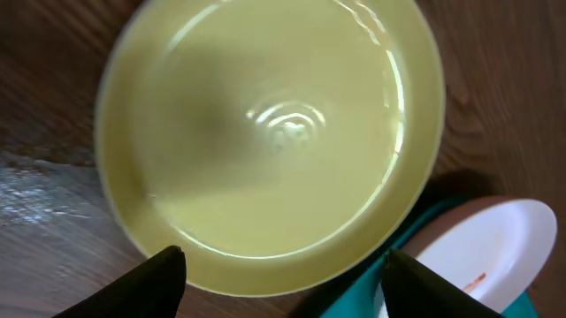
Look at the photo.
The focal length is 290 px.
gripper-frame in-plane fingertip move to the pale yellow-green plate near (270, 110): 7 millimeters to the left and 26 millimeters up
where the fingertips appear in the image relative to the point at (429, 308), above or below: above
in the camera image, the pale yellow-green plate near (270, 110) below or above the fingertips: above
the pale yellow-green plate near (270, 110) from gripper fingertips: 90 millimeters
